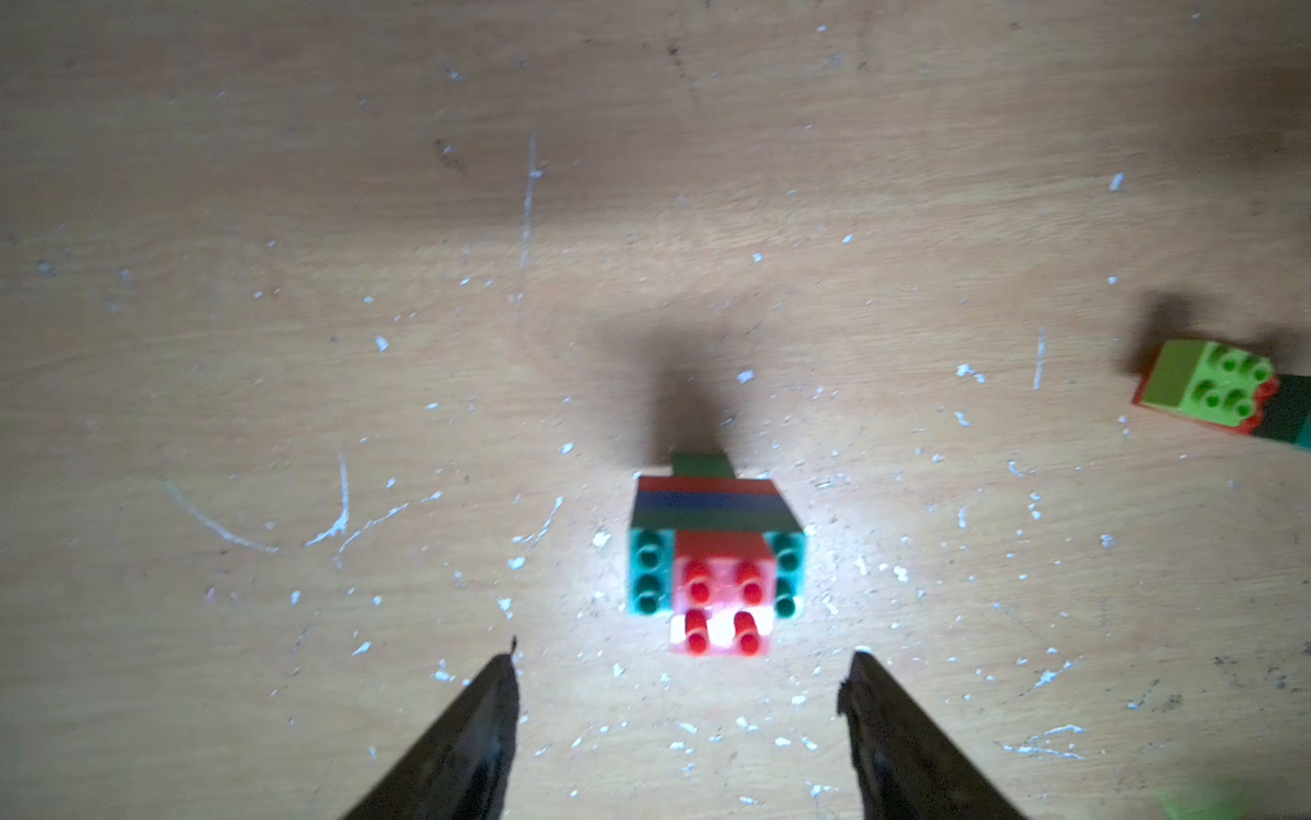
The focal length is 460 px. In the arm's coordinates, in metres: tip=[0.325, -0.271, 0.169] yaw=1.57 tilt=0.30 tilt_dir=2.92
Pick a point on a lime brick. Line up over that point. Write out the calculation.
Lime brick: pixel (1204, 380)
Where the gripper would land: (653, 531)
Offset right in the picture ≈ 0.264 m
Offset up in the picture ≈ 0.042 m
Picture right, in the arm's axes = (cos(yaw), sin(yaw)) = (cos(1.57), sin(1.57)) = (0.001, 1.000)
Picture up, in the arm's axes = (-sin(yaw), cos(yaw)) = (-1.000, 0.001)
Move = offset right · picture right + offset up · picture up = 0.264 · (0.001, 1.000) + 0.042 · (-1.000, 0.001) = (-0.042, 0.264) m
Target = tip + move = (0.325, -0.271) + (-0.042, 0.264) = (0.283, -0.007) m
Length of the move = √((-0.042)² + 0.264²) = 0.267 m
Lined up before moving (within 0.02 m)? 0.267 ≥ 0.02, so no
